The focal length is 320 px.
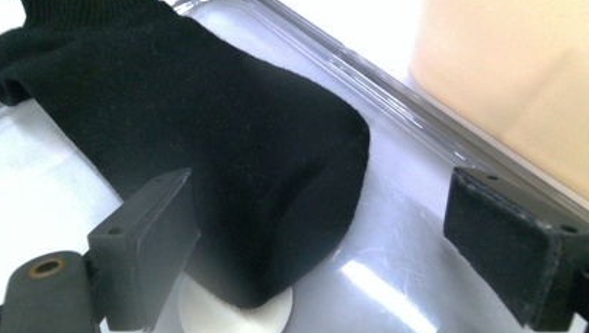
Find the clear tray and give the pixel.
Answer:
(391, 268)

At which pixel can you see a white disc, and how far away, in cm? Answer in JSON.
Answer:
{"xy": [233, 317], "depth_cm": 9.4}

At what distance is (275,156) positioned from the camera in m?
0.106

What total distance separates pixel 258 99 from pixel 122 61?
0.073 metres

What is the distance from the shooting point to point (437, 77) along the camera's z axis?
0.126 metres

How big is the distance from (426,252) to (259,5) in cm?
15.0

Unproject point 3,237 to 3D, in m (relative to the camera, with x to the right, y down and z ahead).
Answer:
(-0.112, 0.027, 0.120)

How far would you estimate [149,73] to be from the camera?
0.141m

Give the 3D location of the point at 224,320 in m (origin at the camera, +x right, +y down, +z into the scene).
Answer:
(-0.021, 0.046, 0.095)

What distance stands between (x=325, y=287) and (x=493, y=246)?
0.170 ft

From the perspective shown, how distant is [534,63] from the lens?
0.090 meters

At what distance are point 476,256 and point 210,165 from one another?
0.082 metres

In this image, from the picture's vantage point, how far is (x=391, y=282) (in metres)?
0.102

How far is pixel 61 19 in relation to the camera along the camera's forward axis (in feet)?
0.531

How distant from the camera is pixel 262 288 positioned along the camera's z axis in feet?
0.291

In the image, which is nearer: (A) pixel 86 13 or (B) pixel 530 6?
(B) pixel 530 6

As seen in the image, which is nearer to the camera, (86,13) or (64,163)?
(64,163)

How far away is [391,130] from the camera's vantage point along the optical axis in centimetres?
12.9

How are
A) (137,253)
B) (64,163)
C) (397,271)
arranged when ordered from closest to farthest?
(137,253), (397,271), (64,163)
